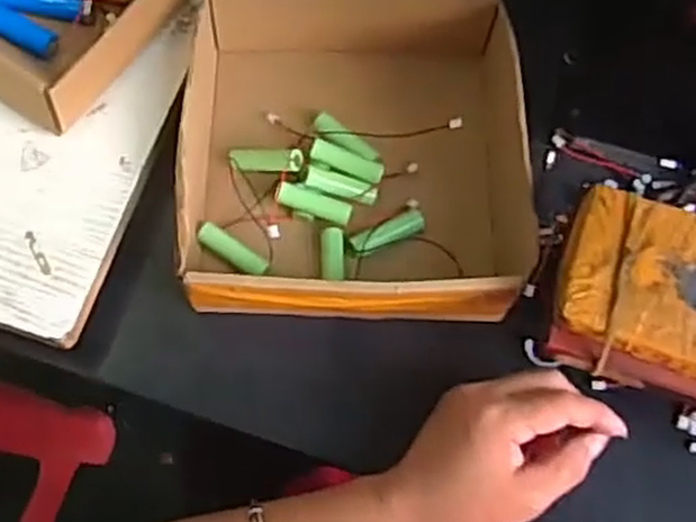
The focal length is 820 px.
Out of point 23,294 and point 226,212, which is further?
point 226,212

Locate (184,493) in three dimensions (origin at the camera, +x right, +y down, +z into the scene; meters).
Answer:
(-0.242, 0.341, 1.214)

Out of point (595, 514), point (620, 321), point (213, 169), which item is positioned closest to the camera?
point (620, 321)

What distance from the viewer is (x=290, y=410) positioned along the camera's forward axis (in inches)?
19.55

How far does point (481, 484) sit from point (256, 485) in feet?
2.757

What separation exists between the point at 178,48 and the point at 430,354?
0.865 ft

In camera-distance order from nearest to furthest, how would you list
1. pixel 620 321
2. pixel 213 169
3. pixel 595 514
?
pixel 620 321, pixel 595 514, pixel 213 169

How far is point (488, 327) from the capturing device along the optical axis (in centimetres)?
51.6

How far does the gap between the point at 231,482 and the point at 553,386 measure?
0.862 meters

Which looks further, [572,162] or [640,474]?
[572,162]

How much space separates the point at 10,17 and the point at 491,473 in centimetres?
40.0

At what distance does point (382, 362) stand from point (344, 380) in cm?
2.5

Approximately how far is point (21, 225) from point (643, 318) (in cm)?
35.1

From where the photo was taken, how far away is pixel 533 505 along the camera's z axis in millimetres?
434

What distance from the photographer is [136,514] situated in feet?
3.960

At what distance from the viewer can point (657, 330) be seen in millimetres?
424

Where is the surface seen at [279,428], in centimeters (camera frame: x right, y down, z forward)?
(-4.2, 9.8, 49.0)

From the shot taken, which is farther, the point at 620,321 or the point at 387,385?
the point at 387,385

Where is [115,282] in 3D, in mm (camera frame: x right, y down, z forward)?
(-148, 14, 510)

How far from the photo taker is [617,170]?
1.863ft

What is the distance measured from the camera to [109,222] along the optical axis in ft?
1.615

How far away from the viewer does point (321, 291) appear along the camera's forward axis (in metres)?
0.472

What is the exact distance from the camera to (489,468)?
0.426 metres
